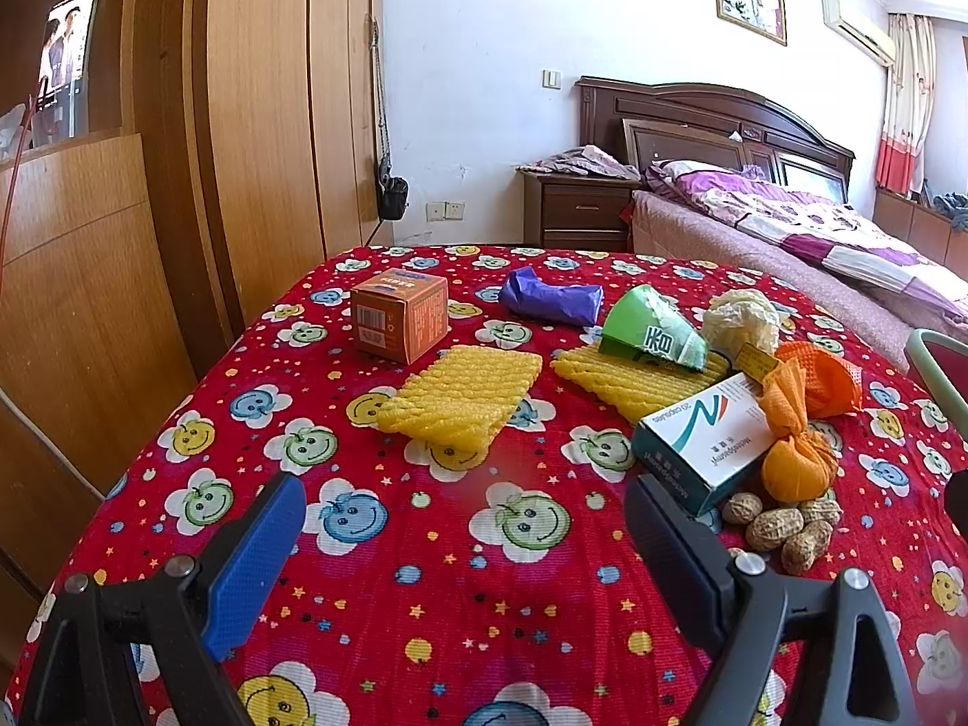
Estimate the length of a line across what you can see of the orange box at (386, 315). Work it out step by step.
True size ≈ 6.4 cm
Edges: (351, 315), (447, 315)
Size in pixels = 447 - 351 = 96 px
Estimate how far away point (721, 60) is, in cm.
154.8
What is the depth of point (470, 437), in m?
0.18
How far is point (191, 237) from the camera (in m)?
0.38
